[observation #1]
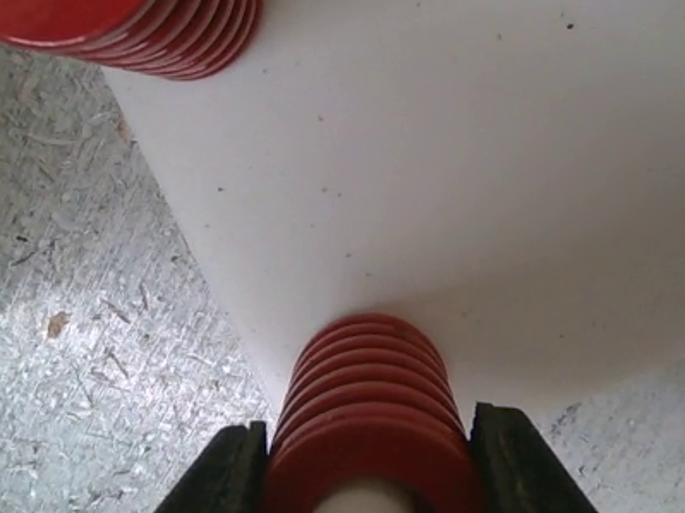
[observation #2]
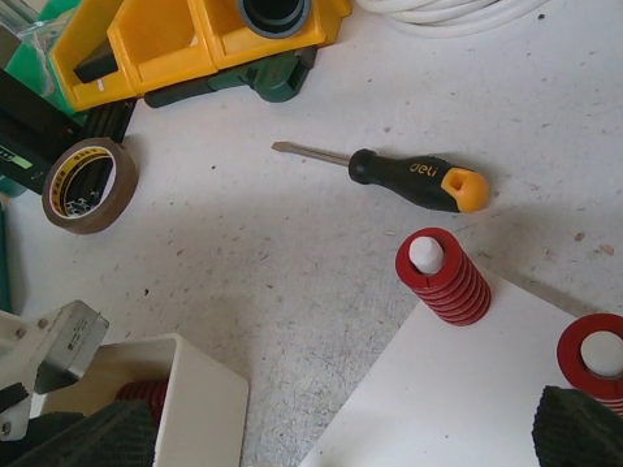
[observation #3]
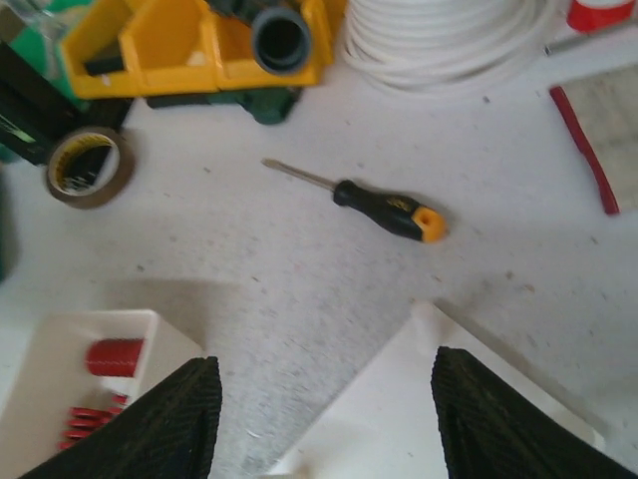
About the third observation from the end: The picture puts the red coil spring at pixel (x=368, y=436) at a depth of 3in.
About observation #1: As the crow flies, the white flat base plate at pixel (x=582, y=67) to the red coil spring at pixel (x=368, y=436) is 3in.
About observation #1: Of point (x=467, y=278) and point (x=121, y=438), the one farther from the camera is point (x=121, y=438).
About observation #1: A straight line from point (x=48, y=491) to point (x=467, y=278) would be 4in long.
